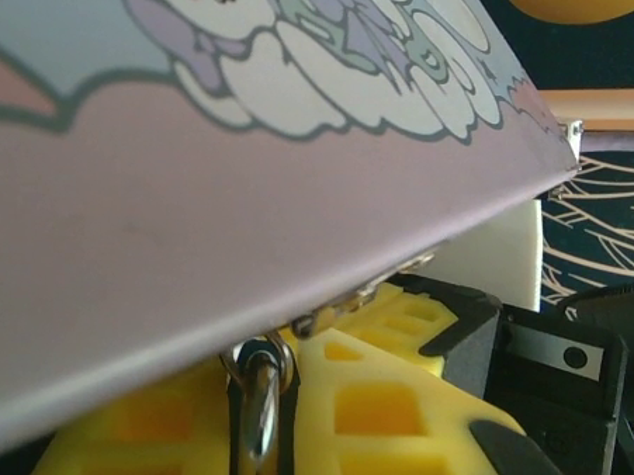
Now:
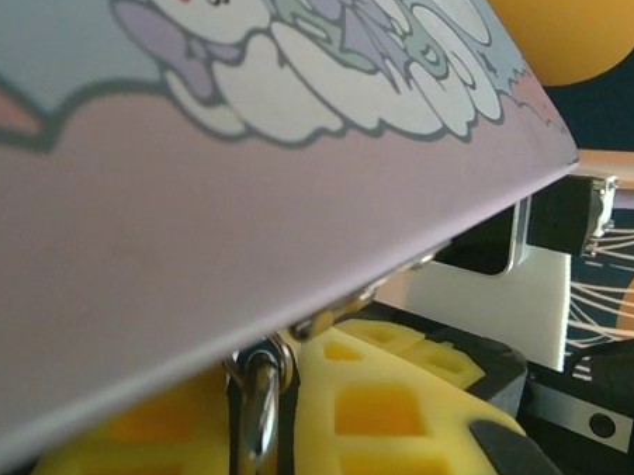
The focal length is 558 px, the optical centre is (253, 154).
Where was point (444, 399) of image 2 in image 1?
on the gripper
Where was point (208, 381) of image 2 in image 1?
on the gripper
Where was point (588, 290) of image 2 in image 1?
[627, 236]
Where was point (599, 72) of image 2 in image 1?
out of view
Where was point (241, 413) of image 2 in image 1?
on the gripper
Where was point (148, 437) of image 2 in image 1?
on the gripper
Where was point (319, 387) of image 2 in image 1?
on the gripper
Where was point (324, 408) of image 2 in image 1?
on the gripper
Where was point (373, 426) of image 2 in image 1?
on the gripper
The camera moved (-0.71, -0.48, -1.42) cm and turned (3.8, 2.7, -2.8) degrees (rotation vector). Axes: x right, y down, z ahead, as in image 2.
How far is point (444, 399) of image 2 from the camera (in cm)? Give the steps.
Match in image 1: it moves with the camera, so can't triangulate
Depth by eye: about 6.8 cm
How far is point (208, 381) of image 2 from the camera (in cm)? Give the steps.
Match in image 1: it moves with the camera, so can't triangulate
Depth by eye: about 7.2 cm
